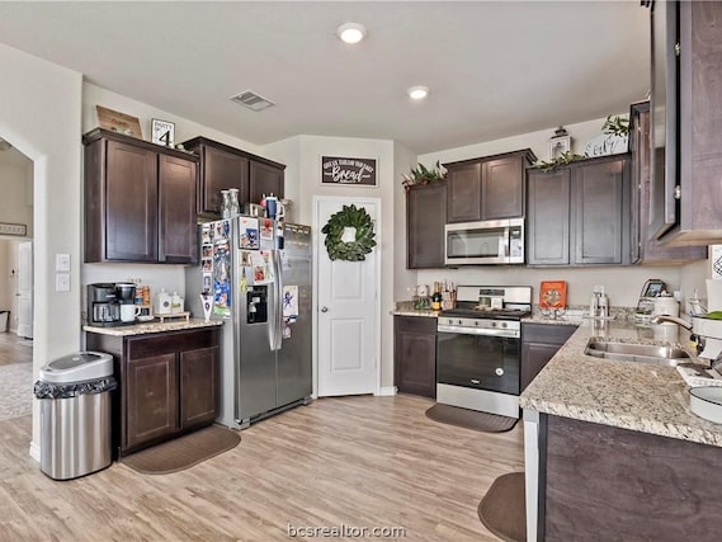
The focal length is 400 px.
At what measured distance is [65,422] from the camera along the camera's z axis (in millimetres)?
2468

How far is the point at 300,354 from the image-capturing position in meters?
3.93

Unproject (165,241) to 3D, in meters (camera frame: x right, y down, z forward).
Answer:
(-1.63, -0.24, 3.26)

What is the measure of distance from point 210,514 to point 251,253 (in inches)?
77.1

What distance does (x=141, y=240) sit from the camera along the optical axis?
3.09m

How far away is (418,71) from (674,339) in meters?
2.42

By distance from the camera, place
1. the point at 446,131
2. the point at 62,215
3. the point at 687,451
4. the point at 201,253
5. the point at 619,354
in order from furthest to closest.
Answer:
the point at 446,131 → the point at 201,253 → the point at 62,215 → the point at 619,354 → the point at 687,451

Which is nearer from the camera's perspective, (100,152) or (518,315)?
(100,152)

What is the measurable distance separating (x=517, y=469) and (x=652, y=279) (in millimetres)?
2204

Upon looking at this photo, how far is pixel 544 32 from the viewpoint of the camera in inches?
97.9

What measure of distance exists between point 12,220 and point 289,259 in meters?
6.45

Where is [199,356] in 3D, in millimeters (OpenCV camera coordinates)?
(-1340, 704, 3254)

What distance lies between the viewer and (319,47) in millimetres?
2620

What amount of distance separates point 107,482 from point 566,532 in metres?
2.57

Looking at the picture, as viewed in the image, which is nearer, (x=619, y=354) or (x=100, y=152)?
(x=619, y=354)

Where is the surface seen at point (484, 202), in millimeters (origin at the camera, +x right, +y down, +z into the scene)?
(1243, -697, 4110)

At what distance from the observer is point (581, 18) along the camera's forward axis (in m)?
2.36

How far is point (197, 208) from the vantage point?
3.53 metres

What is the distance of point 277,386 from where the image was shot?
144 inches

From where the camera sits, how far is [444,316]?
4090 millimetres

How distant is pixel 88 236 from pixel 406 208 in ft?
10.4

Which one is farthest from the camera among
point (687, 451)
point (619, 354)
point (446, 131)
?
point (446, 131)

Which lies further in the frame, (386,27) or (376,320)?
(376,320)
